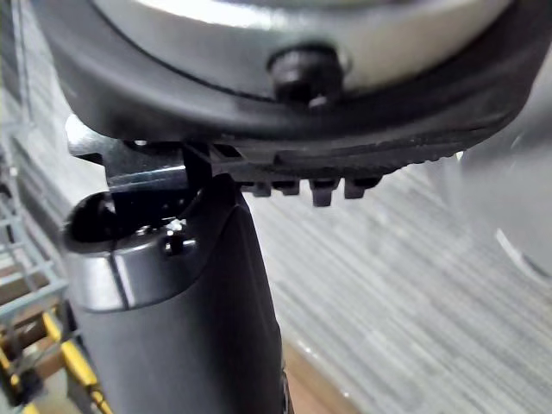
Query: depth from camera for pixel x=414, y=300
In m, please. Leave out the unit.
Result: 0.775
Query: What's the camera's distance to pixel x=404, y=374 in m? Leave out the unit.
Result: 0.886
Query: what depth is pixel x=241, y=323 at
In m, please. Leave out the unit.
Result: 0.066
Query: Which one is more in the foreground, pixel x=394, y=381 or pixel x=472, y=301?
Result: pixel x=472, y=301
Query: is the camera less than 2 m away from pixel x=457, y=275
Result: yes
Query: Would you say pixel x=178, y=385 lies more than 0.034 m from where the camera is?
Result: yes
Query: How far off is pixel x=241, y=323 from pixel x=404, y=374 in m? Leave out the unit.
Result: 1.067
